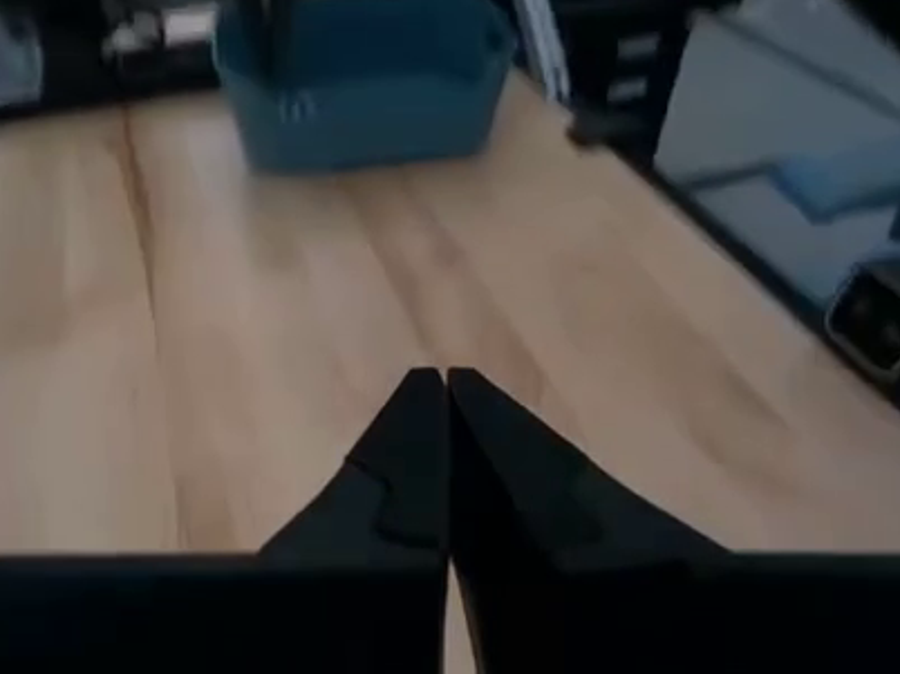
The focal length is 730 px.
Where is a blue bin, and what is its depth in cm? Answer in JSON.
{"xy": [404, 77], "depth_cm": 60.2}
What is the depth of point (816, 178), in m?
0.800
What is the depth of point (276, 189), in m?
0.499
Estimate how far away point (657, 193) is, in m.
0.489
